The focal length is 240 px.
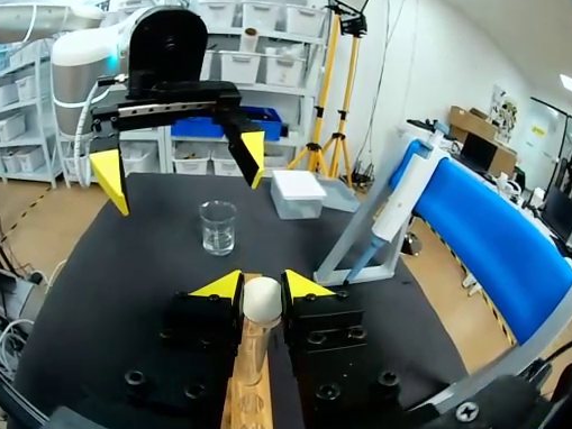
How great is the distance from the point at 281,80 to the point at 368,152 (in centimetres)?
146.6

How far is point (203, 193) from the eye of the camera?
0.591 m

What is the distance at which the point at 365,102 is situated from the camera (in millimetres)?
2221

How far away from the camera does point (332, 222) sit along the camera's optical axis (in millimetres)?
562

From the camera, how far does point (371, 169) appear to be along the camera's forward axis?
2.694 metres

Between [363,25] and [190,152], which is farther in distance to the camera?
[190,152]

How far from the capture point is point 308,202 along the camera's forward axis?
53.9 centimetres

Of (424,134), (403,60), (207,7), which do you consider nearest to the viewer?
(207,7)

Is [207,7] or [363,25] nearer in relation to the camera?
[207,7]

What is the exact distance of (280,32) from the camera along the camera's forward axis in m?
1.304

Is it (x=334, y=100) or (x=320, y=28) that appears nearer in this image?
(x=320, y=28)

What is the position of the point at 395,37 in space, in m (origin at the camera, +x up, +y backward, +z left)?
(1.858, -1.844, -1.257)

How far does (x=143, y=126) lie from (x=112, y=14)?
2039 millimetres

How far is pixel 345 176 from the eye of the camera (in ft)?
8.475

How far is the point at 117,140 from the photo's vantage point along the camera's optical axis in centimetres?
12.1

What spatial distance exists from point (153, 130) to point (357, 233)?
1884mm

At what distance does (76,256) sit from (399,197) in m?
0.540

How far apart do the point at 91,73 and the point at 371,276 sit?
0.560 m

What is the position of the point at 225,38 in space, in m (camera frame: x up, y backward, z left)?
(1.484, -1.559, 0.490)

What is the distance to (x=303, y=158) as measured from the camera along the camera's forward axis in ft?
7.083

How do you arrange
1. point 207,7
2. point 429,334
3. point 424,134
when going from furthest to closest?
point 424,134 → point 207,7 → point 429,334

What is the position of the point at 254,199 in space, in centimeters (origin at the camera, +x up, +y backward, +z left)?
(3.9, -60.2, 8.0)

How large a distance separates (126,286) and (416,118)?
3.110 meters
